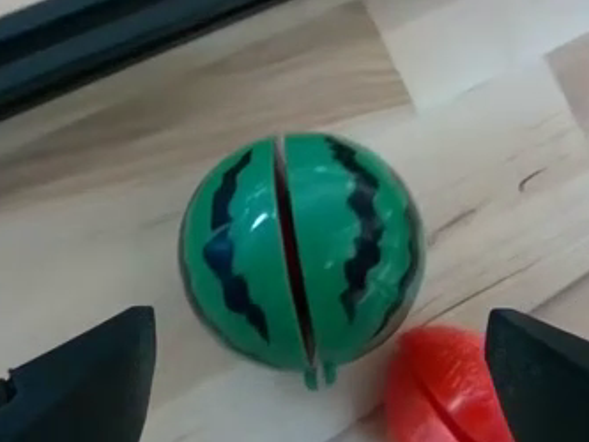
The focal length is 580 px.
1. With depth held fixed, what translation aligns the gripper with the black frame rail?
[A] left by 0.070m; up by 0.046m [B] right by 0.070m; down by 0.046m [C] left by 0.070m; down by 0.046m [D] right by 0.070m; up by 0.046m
[A] left by 0.070m; up by 0.046m
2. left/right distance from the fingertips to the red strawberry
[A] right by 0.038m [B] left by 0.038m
[A] right by 0.038m
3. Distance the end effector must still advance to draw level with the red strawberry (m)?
0.029m
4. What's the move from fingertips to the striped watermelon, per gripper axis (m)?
left by 0.004m; up by 0.004m; forward by 0.017m
